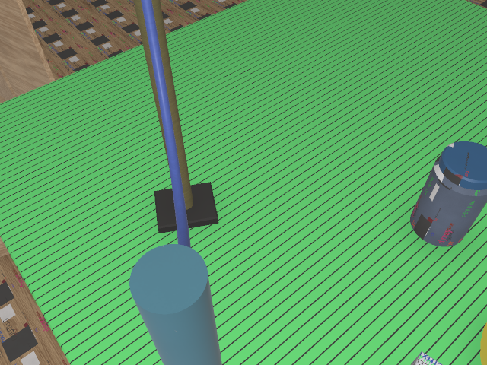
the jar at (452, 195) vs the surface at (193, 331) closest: The surface at (193, 331).
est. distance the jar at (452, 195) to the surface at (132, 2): 111.5 in.
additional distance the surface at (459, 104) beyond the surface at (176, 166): 14.1 in.
